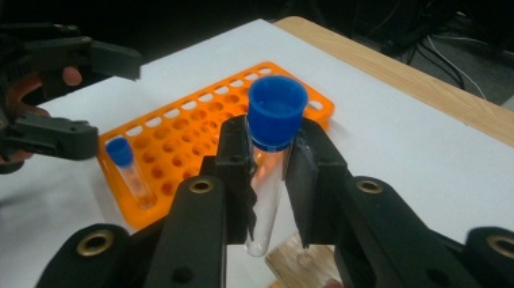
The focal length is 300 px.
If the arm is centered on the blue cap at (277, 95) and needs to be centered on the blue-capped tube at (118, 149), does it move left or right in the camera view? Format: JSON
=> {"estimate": "left"}
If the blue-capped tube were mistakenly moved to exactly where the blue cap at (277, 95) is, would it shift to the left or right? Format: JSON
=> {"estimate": "right"}
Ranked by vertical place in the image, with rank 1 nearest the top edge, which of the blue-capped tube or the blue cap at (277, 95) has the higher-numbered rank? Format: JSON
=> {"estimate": "the blue-capped tube"}
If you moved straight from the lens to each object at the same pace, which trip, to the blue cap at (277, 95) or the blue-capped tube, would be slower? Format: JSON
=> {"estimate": "the blue-capped tube"}
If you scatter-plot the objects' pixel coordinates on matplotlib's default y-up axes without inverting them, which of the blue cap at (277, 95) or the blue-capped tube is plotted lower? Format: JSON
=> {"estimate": "the blue cap"}
